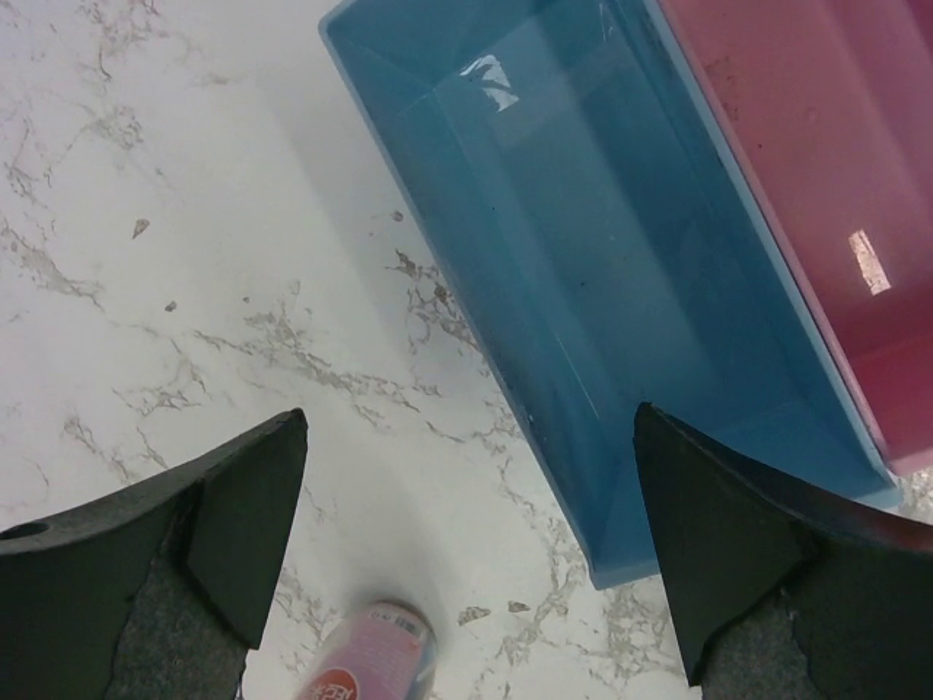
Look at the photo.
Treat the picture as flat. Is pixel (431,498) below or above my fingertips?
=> Pixel (431,498) appears below the fingertips in the picture.
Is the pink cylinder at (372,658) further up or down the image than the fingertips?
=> The pink cylinder at (372,658) is further down in the image.
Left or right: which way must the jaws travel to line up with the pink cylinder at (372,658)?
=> The answer is left.
